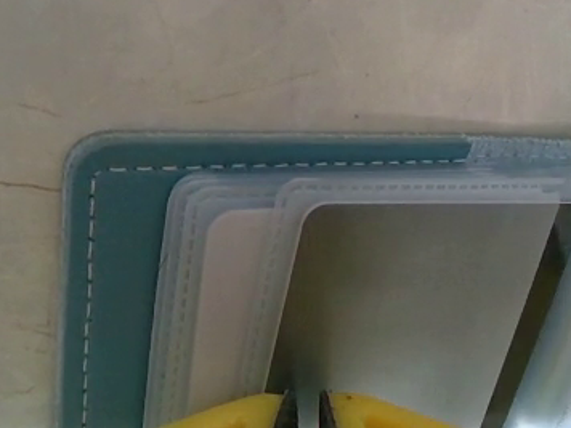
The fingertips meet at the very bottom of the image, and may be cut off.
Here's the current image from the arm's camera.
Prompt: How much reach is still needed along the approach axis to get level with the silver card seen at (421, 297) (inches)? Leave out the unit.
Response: 0.5

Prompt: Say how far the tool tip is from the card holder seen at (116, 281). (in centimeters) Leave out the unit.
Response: 3.6

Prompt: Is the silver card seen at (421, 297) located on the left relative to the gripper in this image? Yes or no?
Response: no

